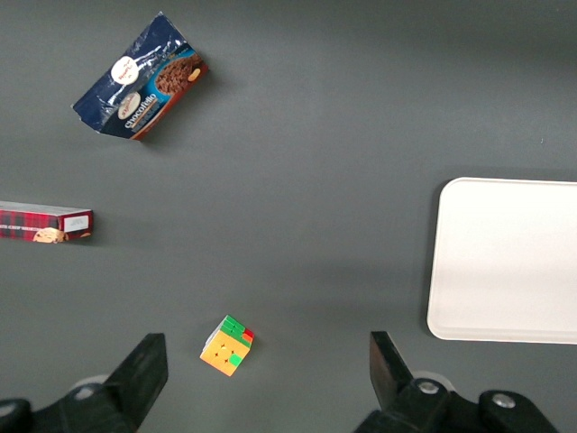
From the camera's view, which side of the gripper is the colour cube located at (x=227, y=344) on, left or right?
left

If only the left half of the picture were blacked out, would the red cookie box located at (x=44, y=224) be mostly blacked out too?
yes

